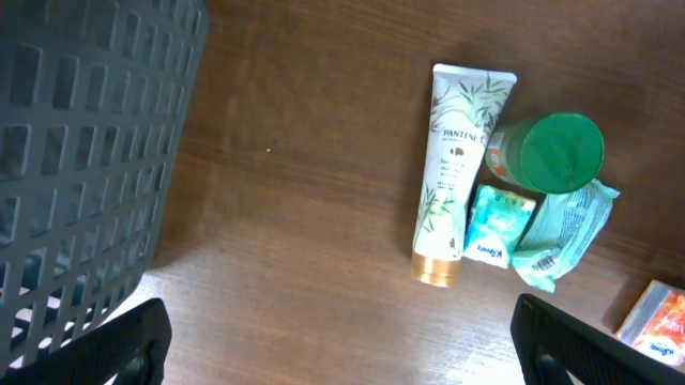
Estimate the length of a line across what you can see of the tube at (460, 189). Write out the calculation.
Actual size ~ 21.1 cm
Endpoints: (448, 286), (475, 69)
Size in pixels = sqrt((475 - 448)**2 + (286 - 69)**2) = 219 px
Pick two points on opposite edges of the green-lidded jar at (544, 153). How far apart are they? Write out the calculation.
Actual size ~ 5.9 cm
Endpoints: (544, 118), (544, 191)
Size in pixels = 191 - 118 = 73 px
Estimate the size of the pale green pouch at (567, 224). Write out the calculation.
Actual size ~ 12.0 cm
Endpoints: (530, 285), (594, 180)
Size in pixels = sqrt((594 - 530)**2 + (285 - 180)**2) = 123 px
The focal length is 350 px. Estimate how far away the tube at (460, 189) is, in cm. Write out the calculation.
Distance from the camera = focal length * actual size / size in pixels = 350 * 21.1 / 219 = 33.7 cm
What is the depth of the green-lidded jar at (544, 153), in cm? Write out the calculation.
Distance from the camera = focal length * actual size / size in pixels = 350 * 5.9 / 73 = 28.3 cm
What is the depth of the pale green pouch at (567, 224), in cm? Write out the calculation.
Distance from the camera = focal length * actual size / size in pixels = 350 * 12.0 / 123 = 34.1 cm
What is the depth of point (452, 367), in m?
0.397
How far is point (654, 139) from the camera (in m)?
0.348
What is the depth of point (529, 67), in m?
0.343
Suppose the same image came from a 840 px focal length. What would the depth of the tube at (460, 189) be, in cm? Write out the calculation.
Distance from the camera = focal length * actual size / size in pixels = 840 * 21.1 / 219 = 80.9 cm
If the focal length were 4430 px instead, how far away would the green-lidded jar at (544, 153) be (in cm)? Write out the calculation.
Distance from the camera = focal length * actual size / size in pixels = 4430 * 5.9 / 73 = 358.0 cm
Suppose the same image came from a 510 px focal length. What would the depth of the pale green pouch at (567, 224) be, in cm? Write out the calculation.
Distance from the camera = focal length * actual size / size in pixels = 510 * 12.0 / 123 = 49.8 cm
